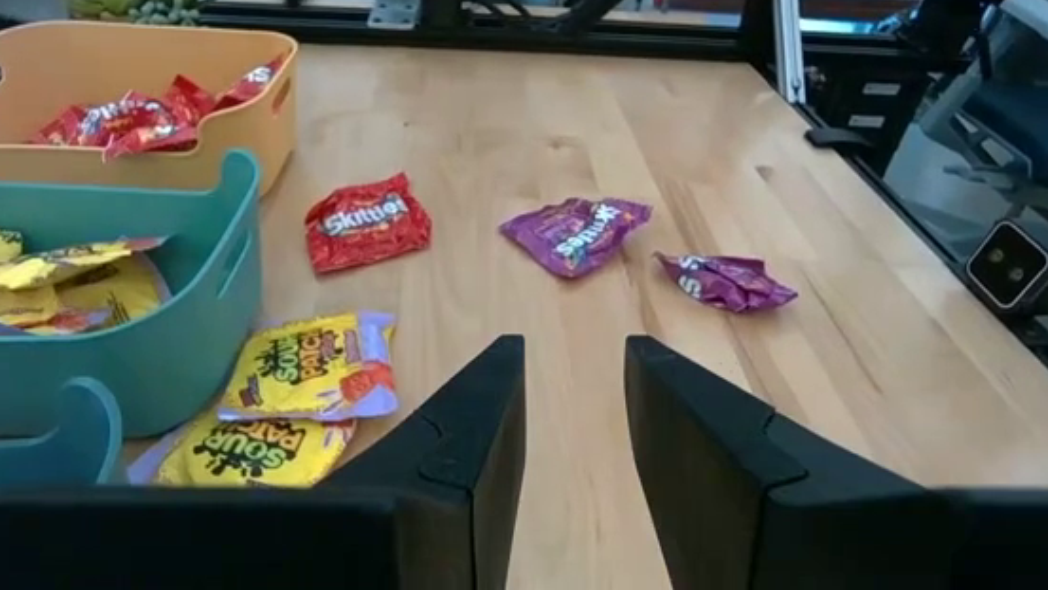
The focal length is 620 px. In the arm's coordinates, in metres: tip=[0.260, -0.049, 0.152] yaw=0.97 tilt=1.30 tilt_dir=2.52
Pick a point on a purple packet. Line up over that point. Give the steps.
Purple packet: at (573, 232)
Where the gripper would land: below the picture
Error right in the picture ~ 0.028 m
Error up in the picture ~ 0.263 m
Picture right, in the arm's axes = (cos(yaw), sin(yaw)) = (cos(0.97), sin(0.97)) = (0.565, 0.825)
Picture up, in the arm's axes = (-sin(yaw), cos(yaw)) = (-0.825, 0.565)
Move = error right * picture right + error up * picture up = 0.028 * (0.565, 0.825) + 0.263 * (-0.825, 0.565) = (-0.201, 0.172) m
New position = tip + move = (0.260, -0.049) + (-0.201, 0.172) = (0.059, 0.123) m
Distance to move = sqrt((-0.201)**2 + 0.172**2) = 0.265 m
Already lined up (within 0.02 m)? 0.265 >= 0.02, so no
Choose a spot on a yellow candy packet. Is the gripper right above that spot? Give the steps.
Yellow candy packet: at (42, 268)
Where the gripper would land: below the picture
Error right in the picture ~ -0.224 m
Error up in the picture ~ 0.143 m
Picture right, in the arm's axes = (cos(yaw), sin(yaw)) = (cos(0.97), sin(0.97)) = (0.565, 0.825)
Picture up, in the arm's axes = (-sin(yaw), cos(yaw)) = (-0.825, 0.565)
Move = error right * picture right + error up * picture up = -0.224 * (0.565, 0.825) + 0.143 * (-0.825, 0.565) = (-0.245, -0.104) m
New position = tip + move = (0.260, -0.049) + (-0.245, -0.104) = (0.015, -0.153) m
Distance to move = sqrt((-0.245)**2 + (-0.104)**2) = 0.266 m
Lined up (within 0.02 m)? 0.266 >= 0.02, so no
